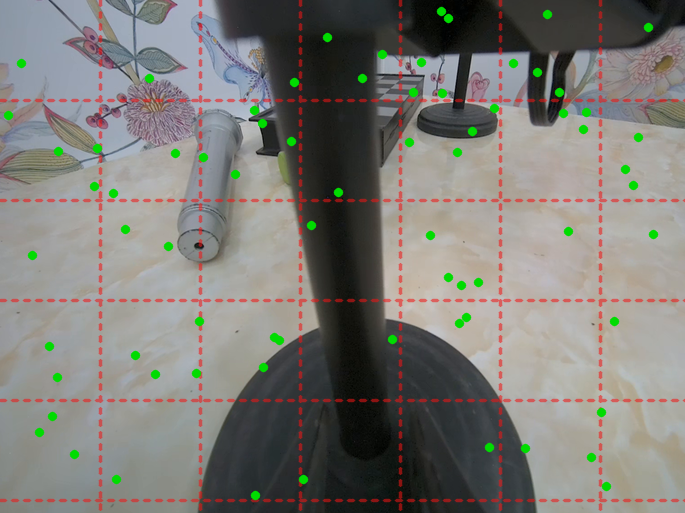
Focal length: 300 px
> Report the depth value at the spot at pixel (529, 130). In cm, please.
roughly 39.8 centimeters
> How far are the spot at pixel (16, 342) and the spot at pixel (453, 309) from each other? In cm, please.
roughly 24.2 centimeters
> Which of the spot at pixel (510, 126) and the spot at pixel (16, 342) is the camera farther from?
the spot at pixel (510, 126)
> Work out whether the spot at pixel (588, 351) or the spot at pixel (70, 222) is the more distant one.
the spot at pixel (70, 222)
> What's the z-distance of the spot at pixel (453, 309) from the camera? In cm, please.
roughly 17.4 centimeters
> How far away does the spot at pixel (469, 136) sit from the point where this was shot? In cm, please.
roughly 38.6 centimeters
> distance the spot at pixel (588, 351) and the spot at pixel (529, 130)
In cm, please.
roughly 35.6 centimeters
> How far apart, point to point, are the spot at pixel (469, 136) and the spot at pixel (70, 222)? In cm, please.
roughly 43.2 centimeters
